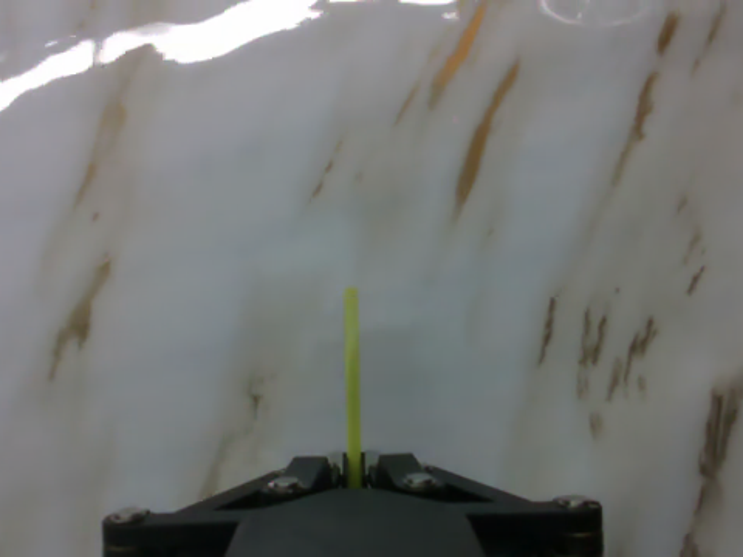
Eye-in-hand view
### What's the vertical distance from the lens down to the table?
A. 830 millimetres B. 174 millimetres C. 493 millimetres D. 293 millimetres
D

